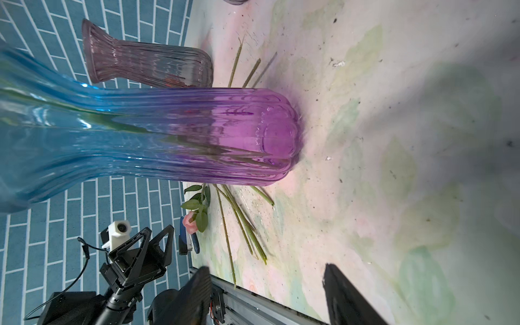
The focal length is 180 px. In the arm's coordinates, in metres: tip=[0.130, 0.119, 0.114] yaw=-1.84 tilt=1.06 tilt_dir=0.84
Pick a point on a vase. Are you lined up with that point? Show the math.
Vase: pixel (168, 135)
Where the gripper would land if it went straight down: (370, 230)
Gap right in the image ≈ -0.098 m
Gap up in the image ≈ 0.075 m
Image right, in the arm's axes = (cos(yaw), sin(yaw)) = (cos(-1.84), sin(-1.84)) = (-0.266, -0.964)
Image up, in the arm's axes = (-sin(yaw), cos(yaw)) = (0.964, -0.266)
Move = gap right × image right + gap up × image up = -0.098 × (-0.266, -0.964) + 0.075 × (0.964, -0.266) = (0.098, 0.075) m
Goal = tip + move = (0.130, 0.119) + (0.098, 0.075) = (0.228, 0.194) m
Length of the move = √(0.098² + 0.075²) = 0.123 m
Lined up (within 0.02 m)? 0.123 ≥ 0.02, so no
